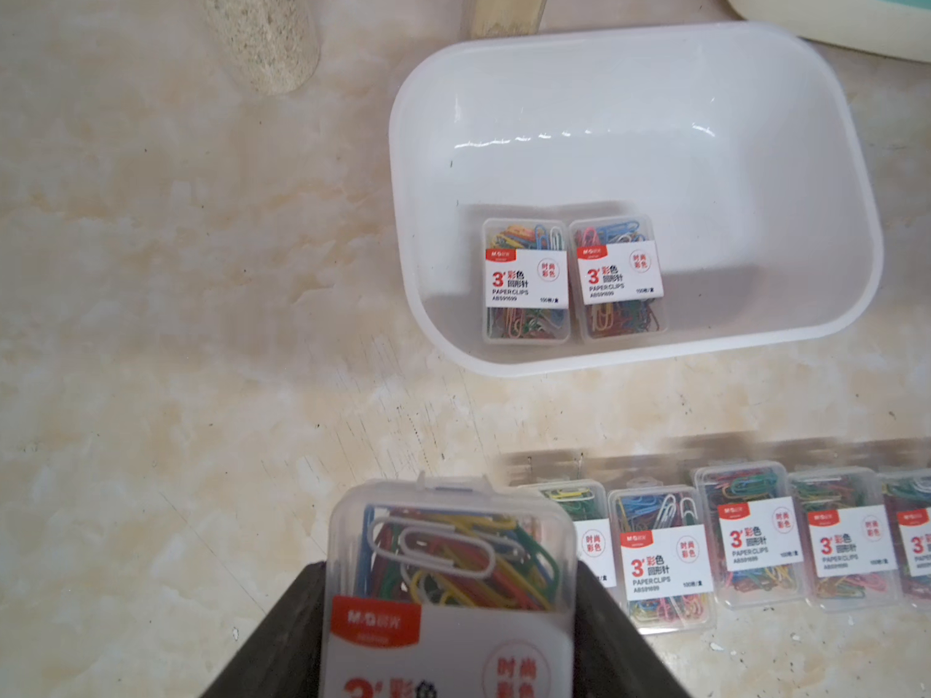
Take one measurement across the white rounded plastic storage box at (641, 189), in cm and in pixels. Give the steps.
Actual span ~ 24.2 cm
Endpoints: (396, 220), (863, 163)
Span in the image = sqrt((863 - 396)**2 + (220 - 163)**2) = 470 px
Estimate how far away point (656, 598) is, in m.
0.215
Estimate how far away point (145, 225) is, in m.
0.254
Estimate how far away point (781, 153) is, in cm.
24.6
